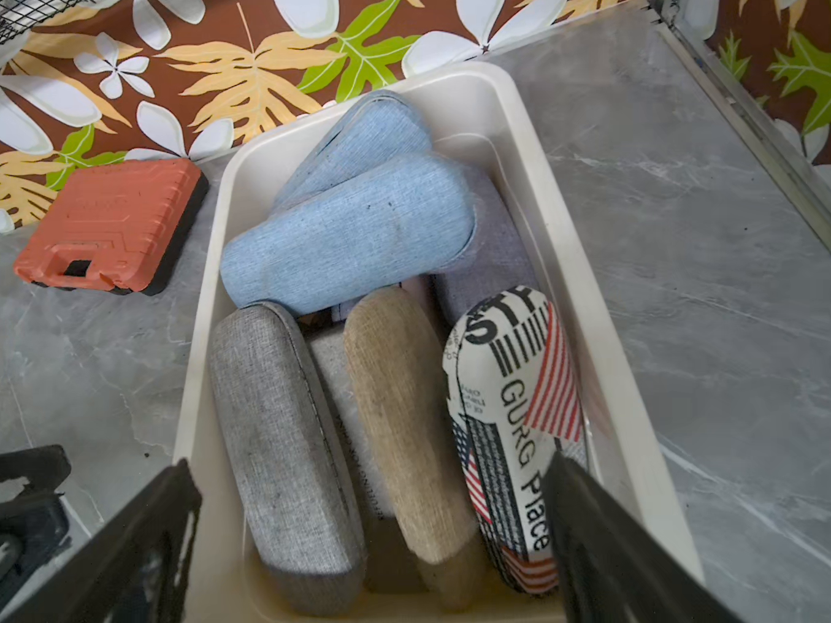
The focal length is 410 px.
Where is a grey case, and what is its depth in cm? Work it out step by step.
Position in the image: (282, 443)
Endpoints: (235, 476), (341, 446)
Size in pixels = sqrt((341 - 235)**2 + (476 - 446)**2) = 110 px
Physical size ~ 6.2 cm
Depth = focal length * physical size / size in pixels = 410 * 6.2 / 110 = 23.1 cm
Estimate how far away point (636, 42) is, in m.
0.482
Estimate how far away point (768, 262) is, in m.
0.328
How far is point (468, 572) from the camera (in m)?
0.206
